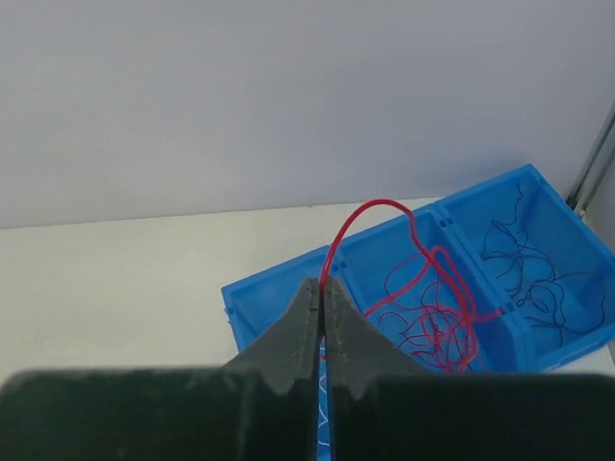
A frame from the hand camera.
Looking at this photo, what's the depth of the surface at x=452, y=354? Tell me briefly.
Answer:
About 58.5 cm.
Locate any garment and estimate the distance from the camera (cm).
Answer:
I don't see the garment anywhere in the frame.
